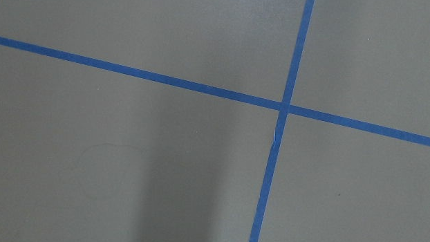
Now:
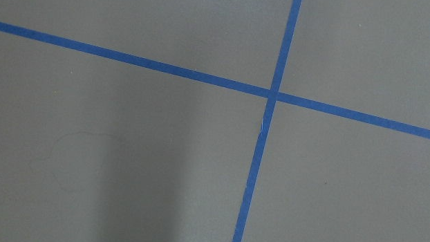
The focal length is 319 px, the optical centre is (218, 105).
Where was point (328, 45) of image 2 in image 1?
[337, 59]
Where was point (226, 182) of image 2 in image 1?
[240, 192]
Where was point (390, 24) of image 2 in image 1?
[399, 37]
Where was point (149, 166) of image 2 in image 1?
[167, 176]
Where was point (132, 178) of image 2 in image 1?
[151, 187]
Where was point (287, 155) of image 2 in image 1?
[299, 166]
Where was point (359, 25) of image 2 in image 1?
[368, 39]
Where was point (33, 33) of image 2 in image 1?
[65, 54]
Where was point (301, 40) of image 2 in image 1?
[310, 55]
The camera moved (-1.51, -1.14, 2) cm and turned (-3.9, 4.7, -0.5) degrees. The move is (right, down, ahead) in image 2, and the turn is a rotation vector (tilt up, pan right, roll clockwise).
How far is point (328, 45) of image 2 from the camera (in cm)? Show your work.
Match in image 1: (337, 59)
Lens distortion: small
Corrected for the turn = (337, 59) rotated by (3.9, -4.7, 0.5) degrees = (310, 39)
Shift in x = 310 - 328 = -18 px
Pixels from centre = 310 - 218 = 92 px
Depth = (focal length * move right - pixels from centre * move ahead) / shift = (319 * (-1.51) - 92 * 2) / (-18) = (-481.69 - 184) / (-18) = -665.69 / (-18) = 37.0 cm
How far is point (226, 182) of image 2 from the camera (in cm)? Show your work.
Match in image 1: (240, 192)
Lens distortion: small
Corrected for the turn = (240, 192) rotated by (3.9, -4.7, 0.5) degrees = (213, 169)
Shift in x = 213 - 226 = -13 px
Pixels from centre = 213 - 218 = -5 px
Depth = (focal length * move right - pixels from centre * move ahead) / shift = (319 * (-1.51) - (-5) * 2) / (-13) = (-481.69 - (-10)) / (-13) = -471.69 / (-13) = 36.3 cm
